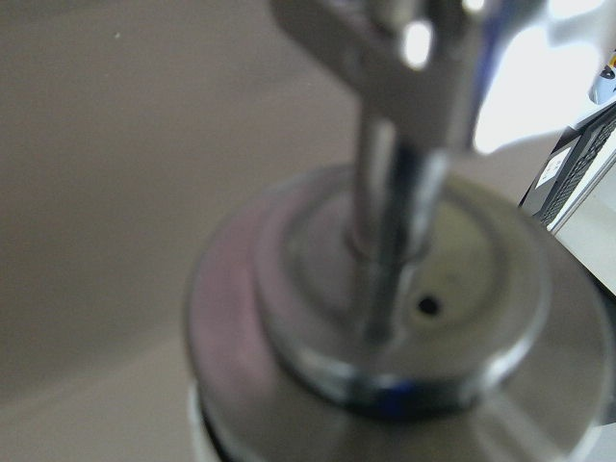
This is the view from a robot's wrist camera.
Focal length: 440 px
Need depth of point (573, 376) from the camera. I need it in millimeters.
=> 134 mm
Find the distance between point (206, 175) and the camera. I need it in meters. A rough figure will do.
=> 0.28 m
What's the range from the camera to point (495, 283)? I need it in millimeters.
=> 138 mm
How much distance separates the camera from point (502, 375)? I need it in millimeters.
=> 130 mm
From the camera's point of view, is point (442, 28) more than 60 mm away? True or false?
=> True
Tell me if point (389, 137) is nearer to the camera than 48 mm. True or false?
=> False
